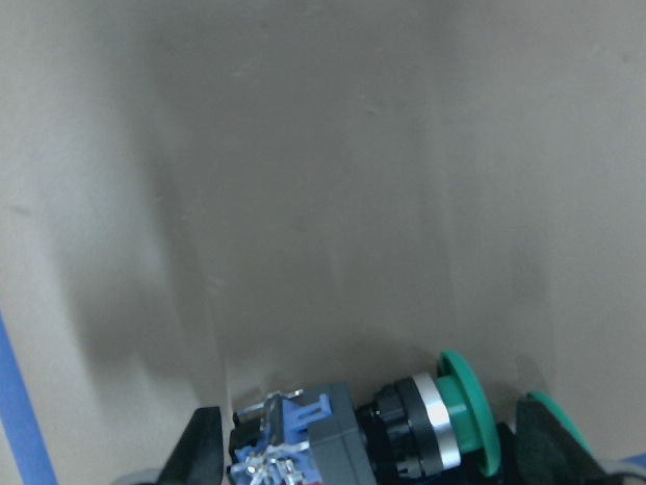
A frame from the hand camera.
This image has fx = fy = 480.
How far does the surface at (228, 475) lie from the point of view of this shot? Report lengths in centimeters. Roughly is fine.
Approx. 15 centimeters
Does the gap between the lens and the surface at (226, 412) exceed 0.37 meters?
No
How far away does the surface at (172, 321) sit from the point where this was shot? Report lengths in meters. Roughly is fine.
Approx. 0.15 meters
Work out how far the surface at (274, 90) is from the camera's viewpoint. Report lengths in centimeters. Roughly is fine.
Approx. 14 centimeters
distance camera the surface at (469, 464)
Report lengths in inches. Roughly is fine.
Approx. 6 inches
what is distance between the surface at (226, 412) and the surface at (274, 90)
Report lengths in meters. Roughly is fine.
Approx. 0.11 meters
